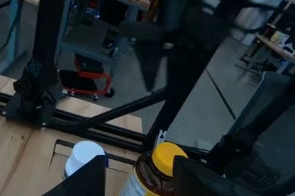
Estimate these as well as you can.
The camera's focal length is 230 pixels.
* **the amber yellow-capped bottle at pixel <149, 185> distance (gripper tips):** 196 mm.
